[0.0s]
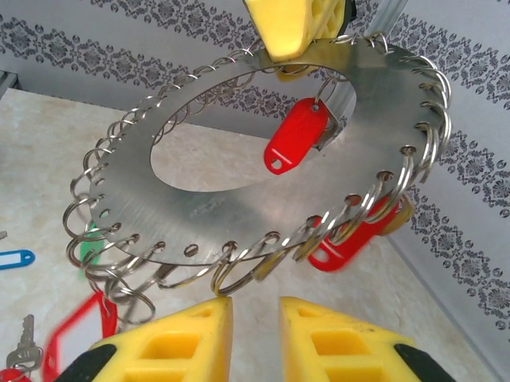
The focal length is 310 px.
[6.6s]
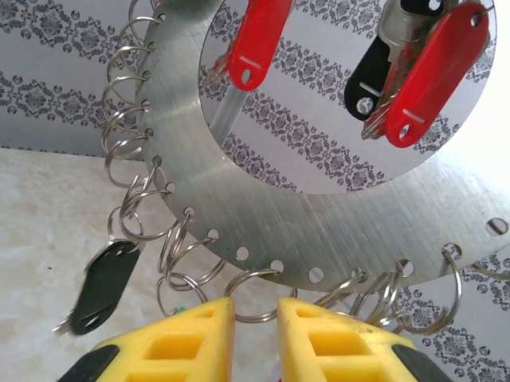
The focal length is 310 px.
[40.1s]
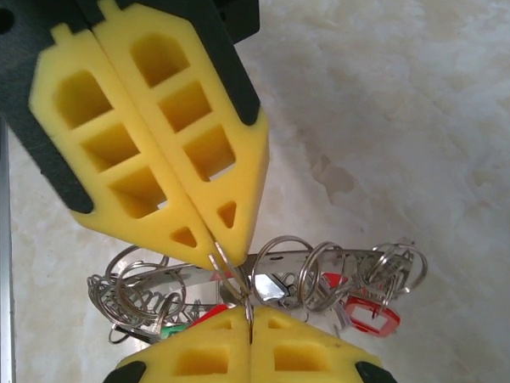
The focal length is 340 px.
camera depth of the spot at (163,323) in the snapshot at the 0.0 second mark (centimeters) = 7.4
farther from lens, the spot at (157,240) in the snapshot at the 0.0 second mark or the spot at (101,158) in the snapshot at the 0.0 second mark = spot at (101,158) in the snapshot at the 0.0 second mark
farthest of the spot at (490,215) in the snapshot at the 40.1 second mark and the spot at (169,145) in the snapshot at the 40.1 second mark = spot at (490,215) in the snapshot at the 40.1 second mark
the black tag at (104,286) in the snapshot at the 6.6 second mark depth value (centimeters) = 12.0
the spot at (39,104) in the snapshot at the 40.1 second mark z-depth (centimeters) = 7.2
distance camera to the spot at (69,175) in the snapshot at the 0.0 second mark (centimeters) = 45.1
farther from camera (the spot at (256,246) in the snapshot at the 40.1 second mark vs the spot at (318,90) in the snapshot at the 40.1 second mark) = spot at (318,90) in the snapshot at the 40.1 second mark
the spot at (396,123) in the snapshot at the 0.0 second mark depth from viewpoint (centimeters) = 9.2
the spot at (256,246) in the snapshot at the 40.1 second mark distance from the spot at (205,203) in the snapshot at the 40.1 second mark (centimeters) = 18.1
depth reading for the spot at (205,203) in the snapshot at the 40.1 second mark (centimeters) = 8.0
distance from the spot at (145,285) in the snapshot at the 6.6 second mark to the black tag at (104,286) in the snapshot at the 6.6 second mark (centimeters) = 31.4
